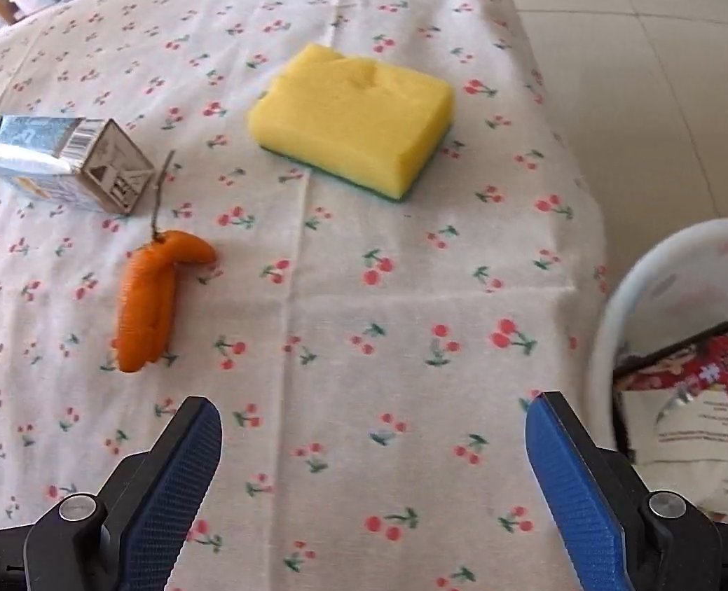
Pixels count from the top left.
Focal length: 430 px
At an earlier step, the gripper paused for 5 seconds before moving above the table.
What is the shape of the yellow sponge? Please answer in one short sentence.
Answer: The sponge is a rectangular block.
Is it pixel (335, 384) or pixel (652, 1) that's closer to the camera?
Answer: Should be pixel (335, 384).
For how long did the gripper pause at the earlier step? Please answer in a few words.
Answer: For 5 seconds.
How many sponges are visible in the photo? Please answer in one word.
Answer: One
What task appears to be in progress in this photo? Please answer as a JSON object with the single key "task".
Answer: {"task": "picking up items from a cloth-covered table, possibly to place them in the bin beside it"}
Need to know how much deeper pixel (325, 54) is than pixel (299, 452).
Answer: Pixel (325, 54) sits 4.2 cm further back.
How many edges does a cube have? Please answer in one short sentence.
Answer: A cube has twelve edges.
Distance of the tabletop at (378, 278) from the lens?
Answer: That's 21.7 cm.
